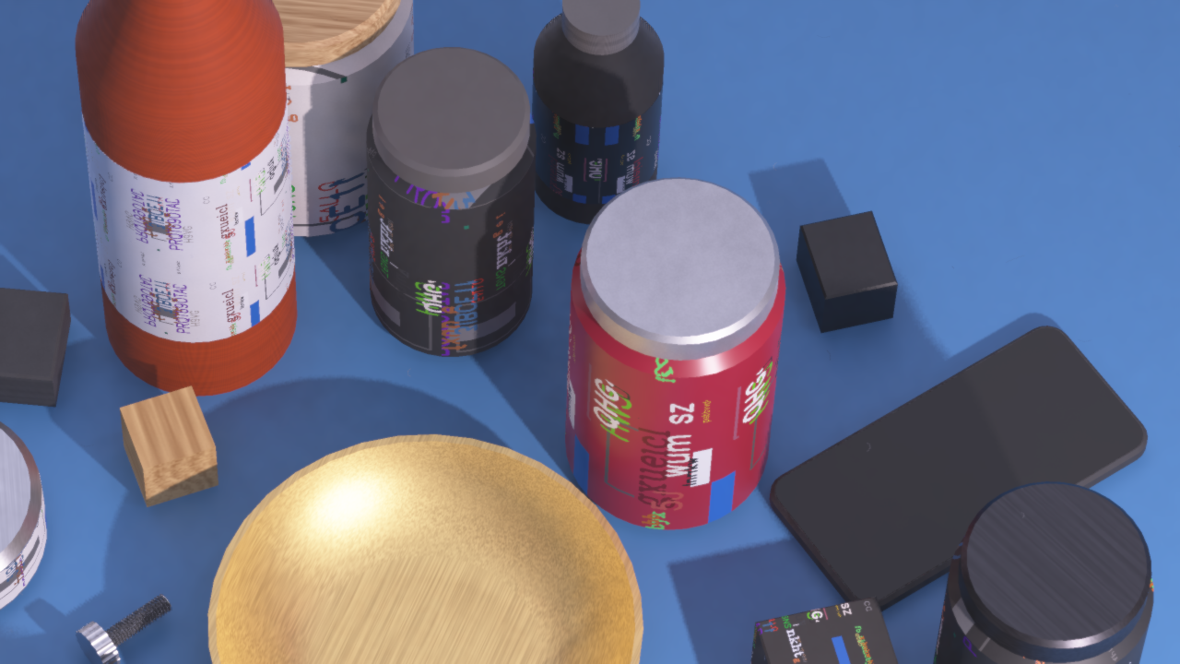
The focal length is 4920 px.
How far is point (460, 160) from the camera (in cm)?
183.3
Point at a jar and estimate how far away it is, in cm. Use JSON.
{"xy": [673, 353], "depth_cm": 179.2}
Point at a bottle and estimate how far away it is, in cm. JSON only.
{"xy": [595, 105], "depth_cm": 190.7}
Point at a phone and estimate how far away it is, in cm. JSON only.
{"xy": [952, 464], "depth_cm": 191.1}
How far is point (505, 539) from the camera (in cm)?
188.6
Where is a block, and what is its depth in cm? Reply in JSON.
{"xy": [846, 271], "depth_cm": 193.5}
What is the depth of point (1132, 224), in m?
1.982
